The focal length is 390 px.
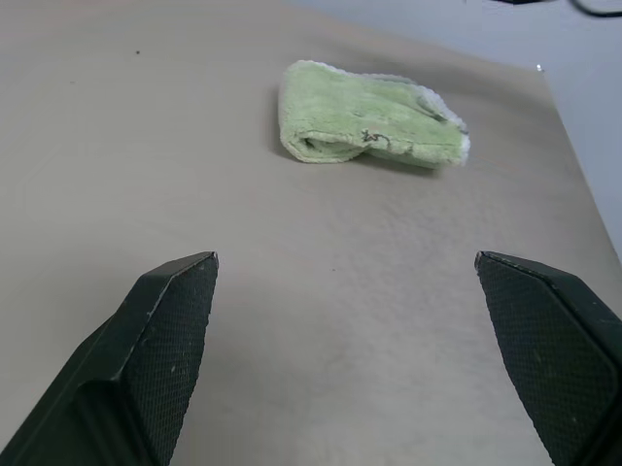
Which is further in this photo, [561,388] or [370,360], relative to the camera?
[370,360]

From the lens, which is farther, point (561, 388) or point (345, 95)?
point (345, 95)

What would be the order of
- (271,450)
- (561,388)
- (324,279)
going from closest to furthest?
(561,388) → (271,450) → (324,279)

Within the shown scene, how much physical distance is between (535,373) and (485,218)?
0.218 m

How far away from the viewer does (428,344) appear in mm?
191

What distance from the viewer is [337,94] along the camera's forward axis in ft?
1.034

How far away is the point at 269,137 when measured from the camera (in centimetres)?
31.1

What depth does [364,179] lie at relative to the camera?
0.283m

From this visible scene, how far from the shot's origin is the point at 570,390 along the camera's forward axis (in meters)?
0.065

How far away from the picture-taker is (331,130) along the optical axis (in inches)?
11.01

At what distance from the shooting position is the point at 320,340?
18.1cm

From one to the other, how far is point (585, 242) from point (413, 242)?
13.9 cm

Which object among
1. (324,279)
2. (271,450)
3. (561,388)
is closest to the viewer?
(561,388)

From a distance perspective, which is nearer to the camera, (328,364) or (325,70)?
(328,364)

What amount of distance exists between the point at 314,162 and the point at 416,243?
100 mm

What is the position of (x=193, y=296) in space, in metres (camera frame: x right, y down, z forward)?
(-0.027, 0.014, 0.087)

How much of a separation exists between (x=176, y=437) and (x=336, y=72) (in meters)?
0.328

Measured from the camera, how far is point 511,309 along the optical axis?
0.085 metres

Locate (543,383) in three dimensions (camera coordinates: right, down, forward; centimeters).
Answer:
(4.5, 2.9, 7.3)

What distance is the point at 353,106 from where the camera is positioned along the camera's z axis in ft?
0.997

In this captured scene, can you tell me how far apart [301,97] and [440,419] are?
24.6cm

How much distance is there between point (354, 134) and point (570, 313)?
0.763 feet

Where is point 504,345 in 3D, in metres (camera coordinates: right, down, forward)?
(0.045, 0.026, 0.088)
